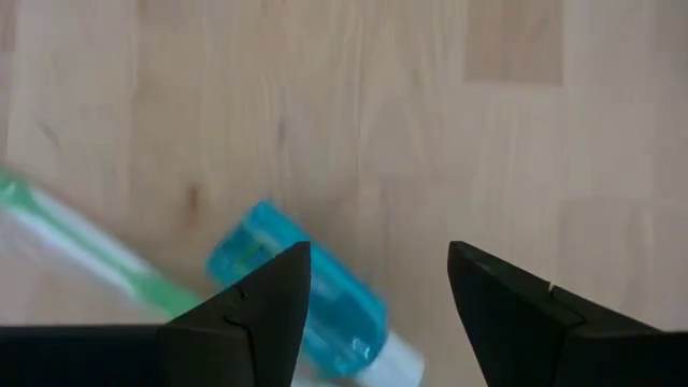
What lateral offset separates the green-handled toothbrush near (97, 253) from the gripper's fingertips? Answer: Just about 10.9 centimetres to the left.
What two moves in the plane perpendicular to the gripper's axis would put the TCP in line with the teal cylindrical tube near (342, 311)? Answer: Go 1.2 centimetres to the left and 3.1 centimetres down.
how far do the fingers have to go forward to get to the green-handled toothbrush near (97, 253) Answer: Approx. 2.4 centimetres.
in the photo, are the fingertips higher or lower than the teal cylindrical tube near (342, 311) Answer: The fingertips are higher in the photo.
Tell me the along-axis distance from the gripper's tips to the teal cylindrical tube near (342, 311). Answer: I'd say 1.1 centimetres.
